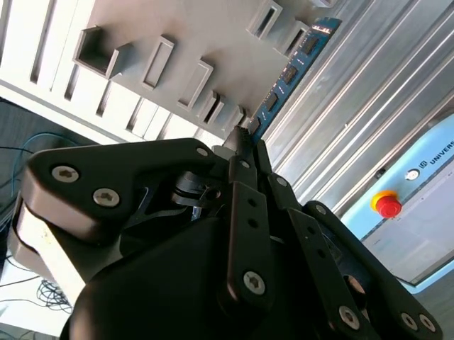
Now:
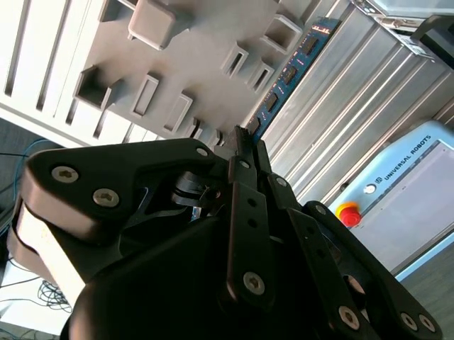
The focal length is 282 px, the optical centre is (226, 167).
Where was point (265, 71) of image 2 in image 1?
[301, 31]
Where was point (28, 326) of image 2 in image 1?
[27, 327]
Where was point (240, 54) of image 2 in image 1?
[272, 10]
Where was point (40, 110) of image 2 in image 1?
[35, 82]
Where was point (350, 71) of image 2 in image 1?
[396, 36]
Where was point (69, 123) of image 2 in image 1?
[69, 98]
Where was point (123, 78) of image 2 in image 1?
[131, 43]
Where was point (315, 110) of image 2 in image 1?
[352, 83]
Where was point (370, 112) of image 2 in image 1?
[415, 85]
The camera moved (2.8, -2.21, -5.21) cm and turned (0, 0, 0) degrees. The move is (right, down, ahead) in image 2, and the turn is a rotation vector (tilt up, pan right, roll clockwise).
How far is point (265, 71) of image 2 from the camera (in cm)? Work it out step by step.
In image 1: (301, 31)
Lens distortion: small
With the camera's turn undone = (301, 31) rotated by (0, 0, 0) degrees = (301, 31)
Parallax in y = 31 - 71 = -40 px
Pixels from centre = 31 - 167 = -136 px
Depth = (focal length * move down - pixels from centre * move ahead) / parallax = (282 * (-2.21) - (-136) * (-5.21)) / (-40) = (-623.22 - 708.56) / (-40) = -1331.78 / (-40) = 33.3 cm
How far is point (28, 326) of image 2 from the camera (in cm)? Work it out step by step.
In image 1: (27, 327)
Lens distortion: small
With the camera's turn undone = (27, 327) rotated by (0, 0, 0) degrees = (27, 327)
Parallax in x = 27 - 28 = -1 px, too small to triangulate
Depth by eye ≈ 179.0 cm
